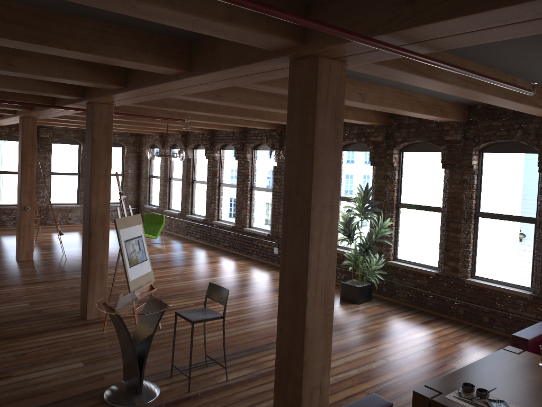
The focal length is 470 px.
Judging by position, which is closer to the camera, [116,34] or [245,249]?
[116,34]

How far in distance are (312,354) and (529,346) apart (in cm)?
308

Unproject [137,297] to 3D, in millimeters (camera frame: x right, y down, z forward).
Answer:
(-1364, 1180, 4784)

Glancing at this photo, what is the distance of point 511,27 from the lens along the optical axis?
235cm

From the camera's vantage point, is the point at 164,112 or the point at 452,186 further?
the point at 164,112

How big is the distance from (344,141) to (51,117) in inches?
251

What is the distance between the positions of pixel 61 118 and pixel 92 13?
25.5 feet

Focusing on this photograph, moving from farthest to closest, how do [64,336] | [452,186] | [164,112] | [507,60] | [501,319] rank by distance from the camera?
1. [164,112]
2. [452,186]
3. [501,319]
4. [64,336]
5. [507,60]

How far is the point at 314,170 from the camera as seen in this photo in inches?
125

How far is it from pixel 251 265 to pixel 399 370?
563 centimetres

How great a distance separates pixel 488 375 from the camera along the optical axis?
13.7 ft

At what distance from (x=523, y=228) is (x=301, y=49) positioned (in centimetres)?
534

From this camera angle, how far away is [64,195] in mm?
15328

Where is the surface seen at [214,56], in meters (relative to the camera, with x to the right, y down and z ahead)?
(-0.47, -1.04, 3.90)

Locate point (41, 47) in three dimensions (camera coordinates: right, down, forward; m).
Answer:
(-1.70, -0.99, 3.47)

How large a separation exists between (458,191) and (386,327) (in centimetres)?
241

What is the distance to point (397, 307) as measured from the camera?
7982 mm

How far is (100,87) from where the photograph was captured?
5.39 m

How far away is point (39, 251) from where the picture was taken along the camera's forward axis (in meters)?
11.1

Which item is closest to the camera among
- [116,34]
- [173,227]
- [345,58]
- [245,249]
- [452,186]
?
[345,58]

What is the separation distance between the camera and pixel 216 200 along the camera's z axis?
13.0m

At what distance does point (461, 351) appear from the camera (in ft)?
20.2

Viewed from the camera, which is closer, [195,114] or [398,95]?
[398,95]
